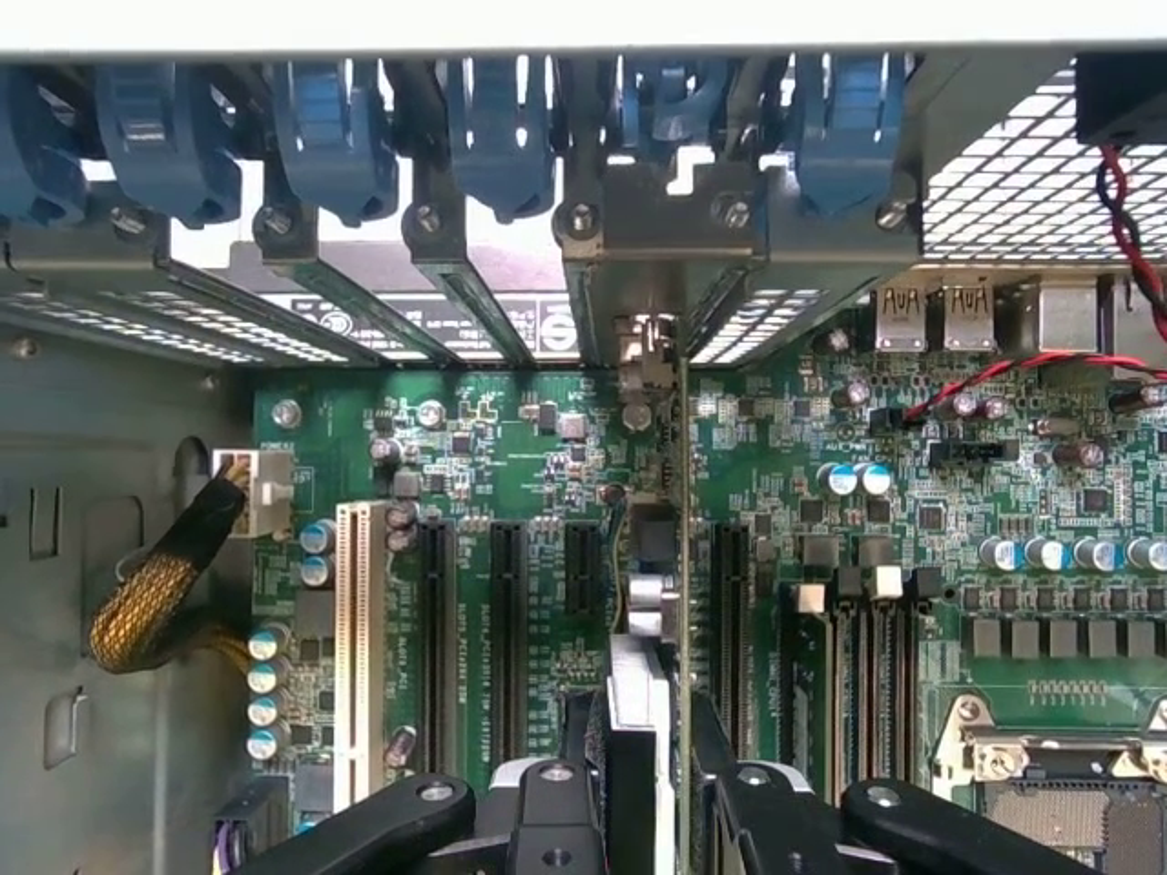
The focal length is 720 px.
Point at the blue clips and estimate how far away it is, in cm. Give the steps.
Position in the image: (504, 137)
Opposite edges: (450, 142), (547, 137)
Apparent size = sqrt((547 - 450)^2 + (142 - 137)^2) = 97 px
Real size: about 1.1 cm
Depth = focal length * real size / apparent size = 720 * 1.1 / 97 = 8.2 cm
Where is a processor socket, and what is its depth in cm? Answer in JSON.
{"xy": [1067, 801], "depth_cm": 19.7}
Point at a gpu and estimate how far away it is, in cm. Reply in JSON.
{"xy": [662, 549], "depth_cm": 14.4}
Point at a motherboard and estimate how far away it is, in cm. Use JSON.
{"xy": [493, 458], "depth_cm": 20.6}
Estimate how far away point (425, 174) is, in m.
0.093
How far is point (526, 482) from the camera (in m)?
0.205
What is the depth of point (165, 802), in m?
0.177
